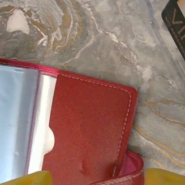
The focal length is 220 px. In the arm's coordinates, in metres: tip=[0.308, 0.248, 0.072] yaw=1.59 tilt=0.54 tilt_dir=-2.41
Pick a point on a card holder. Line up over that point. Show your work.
Card holder: at (84, 131)
Spot straight below the gripper: (127, 148)
Gap right in the image ~ -0.029 m
Gap up in the image ~ 0.010 m
Image right, in the arm's axes = (cos(yaw), sin(yaw)) = (cos(1.59), sin(1.59)) = (-0.019, 1.000)
Image up, in the arm's axes = (-sin(yaw), cos(yaw)) = (-1.000, -0.019)
Move = gap right * image right + gap up * image up = -0.029 * (-0.019, 1.000) + 0.010 * (-1.000, -0.019) = (-0.009, -0.029) m
Goal = tip + move = (0.308, 0.248) + (-0.009, -0.029) = (0.299, 0.219) m
Distance to move = sqrt((-0.009)**2 + (-0.029)**2) = 0.030 m
Lined up already (within 0.02 m)? 0.030 >= 0.02, so no
